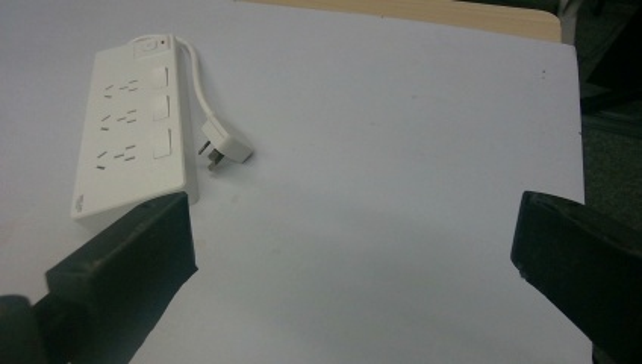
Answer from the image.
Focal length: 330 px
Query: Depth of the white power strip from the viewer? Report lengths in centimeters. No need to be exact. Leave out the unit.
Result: 27
